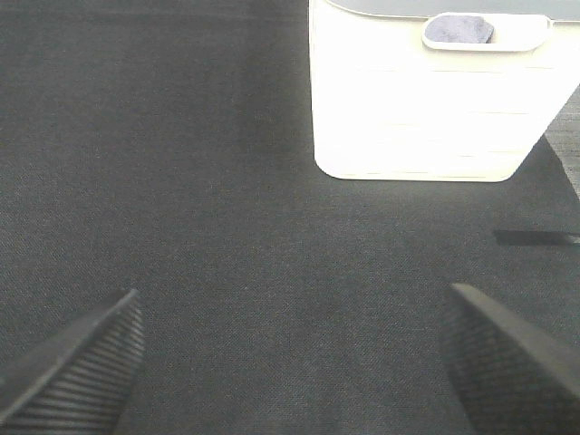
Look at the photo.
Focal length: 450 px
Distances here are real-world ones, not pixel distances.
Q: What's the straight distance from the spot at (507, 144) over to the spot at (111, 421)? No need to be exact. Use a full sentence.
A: From the spot at (507, 144) to the spot at (111, 421) it is 43 cm.
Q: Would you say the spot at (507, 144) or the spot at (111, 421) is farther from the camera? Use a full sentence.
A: Of the spot at (507, 144) and the spot at (111, 421), the more distant from the viewpoint is the spot at (507, 144).
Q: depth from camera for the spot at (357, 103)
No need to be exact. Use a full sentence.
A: The camera sees the spot at (357, 103) at a depth of 39 cm.
